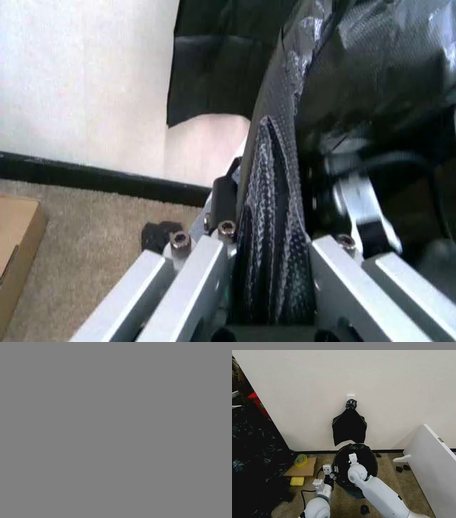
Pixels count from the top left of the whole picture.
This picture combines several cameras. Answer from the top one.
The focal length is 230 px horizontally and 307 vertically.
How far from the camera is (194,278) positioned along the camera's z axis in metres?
0.070

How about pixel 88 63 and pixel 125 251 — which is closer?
pixel 88 63

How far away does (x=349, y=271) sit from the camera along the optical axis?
0.069 meters

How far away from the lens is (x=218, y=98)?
1.375ft

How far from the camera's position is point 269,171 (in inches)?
3.41

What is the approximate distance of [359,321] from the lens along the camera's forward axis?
0.062 metres

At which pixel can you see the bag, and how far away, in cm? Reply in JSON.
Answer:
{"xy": [274, 214], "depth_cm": 8.4}

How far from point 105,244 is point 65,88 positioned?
0.229 m

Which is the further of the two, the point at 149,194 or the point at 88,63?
the point at 149,194

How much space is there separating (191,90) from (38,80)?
25.6cm

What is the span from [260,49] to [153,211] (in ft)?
1.160

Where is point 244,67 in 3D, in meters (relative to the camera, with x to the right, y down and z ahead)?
(0.030, -0.137, 0.399)

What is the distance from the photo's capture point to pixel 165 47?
38.2 cm

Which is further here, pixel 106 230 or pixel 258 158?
pixel 106 230

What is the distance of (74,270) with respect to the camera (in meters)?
0.414

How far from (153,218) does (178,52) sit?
310mm

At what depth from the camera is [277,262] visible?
0.082 metres

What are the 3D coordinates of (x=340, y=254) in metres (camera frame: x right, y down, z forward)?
(0.037, 0.020, 0.075)
